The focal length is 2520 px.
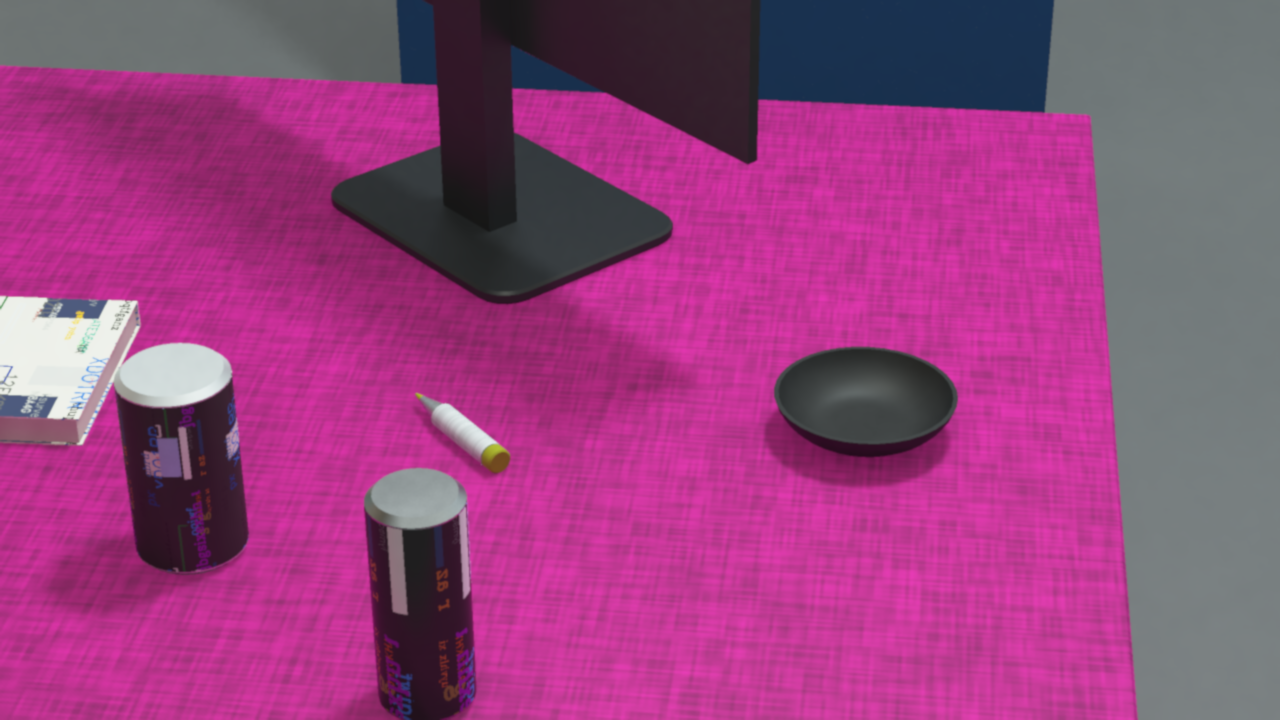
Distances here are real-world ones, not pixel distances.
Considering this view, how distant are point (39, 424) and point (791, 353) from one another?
487 mm

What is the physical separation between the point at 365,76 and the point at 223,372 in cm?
214.5

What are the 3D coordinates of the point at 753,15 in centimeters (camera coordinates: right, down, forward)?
(6.9, -21.0, 153.4)

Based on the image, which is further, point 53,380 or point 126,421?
point 53,380

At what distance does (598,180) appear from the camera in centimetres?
186.6

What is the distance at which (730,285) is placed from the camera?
175.0 cm

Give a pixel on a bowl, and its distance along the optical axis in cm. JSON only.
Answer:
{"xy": [865, 400], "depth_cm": 161.3}

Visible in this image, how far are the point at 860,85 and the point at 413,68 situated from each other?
0.58 meters

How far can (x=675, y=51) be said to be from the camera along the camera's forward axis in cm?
160.2

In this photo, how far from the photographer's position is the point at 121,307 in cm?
168.9

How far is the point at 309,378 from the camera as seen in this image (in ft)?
5.41

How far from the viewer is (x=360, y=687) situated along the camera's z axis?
1.37 m

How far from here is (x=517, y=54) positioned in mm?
3264

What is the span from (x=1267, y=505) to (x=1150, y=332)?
1.173 ft

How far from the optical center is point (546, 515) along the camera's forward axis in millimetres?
1512

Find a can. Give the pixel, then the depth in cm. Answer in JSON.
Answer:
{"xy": [421, 594], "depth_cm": 129.7}

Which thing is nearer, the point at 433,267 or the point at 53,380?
the point at 53,380

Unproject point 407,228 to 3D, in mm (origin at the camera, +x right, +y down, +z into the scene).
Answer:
(-166, -94, 1803)

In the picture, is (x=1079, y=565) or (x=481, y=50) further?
(x=481, y=50)
